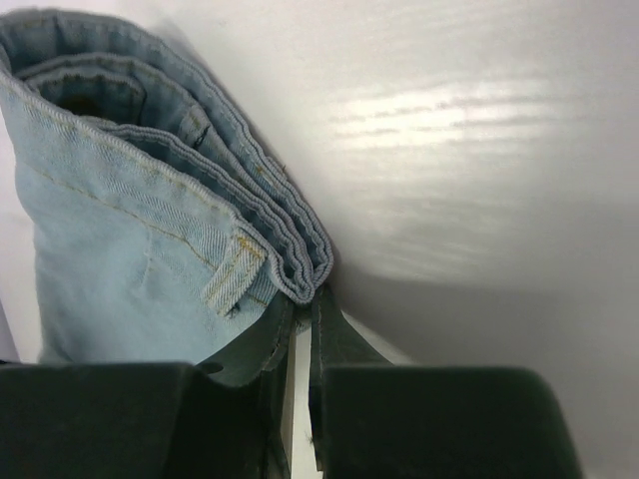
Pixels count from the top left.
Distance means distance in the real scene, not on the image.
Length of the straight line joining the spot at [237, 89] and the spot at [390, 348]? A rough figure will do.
Roughly 112 millimetres in a straight line.
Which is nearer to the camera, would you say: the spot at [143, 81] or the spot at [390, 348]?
the spot at [390, 348]
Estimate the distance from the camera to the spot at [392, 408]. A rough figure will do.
Its depth is about 31 millimetres.
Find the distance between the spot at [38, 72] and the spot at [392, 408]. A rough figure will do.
180 millimetres or so.
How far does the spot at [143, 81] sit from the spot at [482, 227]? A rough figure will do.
Just about 142 millimetres.
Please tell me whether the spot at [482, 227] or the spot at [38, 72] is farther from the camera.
Farther: the spot at [38, 72]
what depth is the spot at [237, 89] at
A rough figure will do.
That's 151 millimetres.
